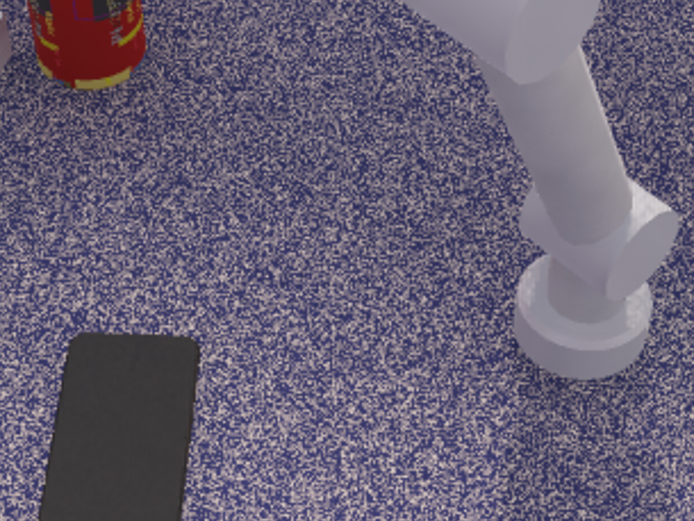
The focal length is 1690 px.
Give me the depth of the surface at (565,315).

The z-distance from the camera to the surface at (565,315) is 969 millimeters.

From the camera, how far is the phone at (119,456)?

The estimated depth of the phone at (119,456) from the camera is 936 millimeters.

Give me the depth of the surface at (469,101).

The surface at (469,101) appears at a camera distance of 1139 millimeters.

